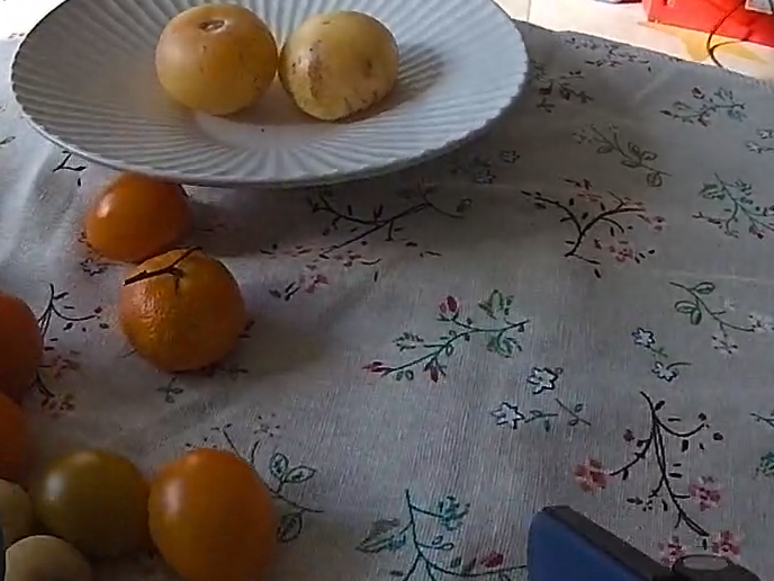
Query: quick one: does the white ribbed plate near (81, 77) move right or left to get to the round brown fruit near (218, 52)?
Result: right
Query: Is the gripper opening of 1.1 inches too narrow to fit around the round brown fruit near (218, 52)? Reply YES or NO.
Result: YES
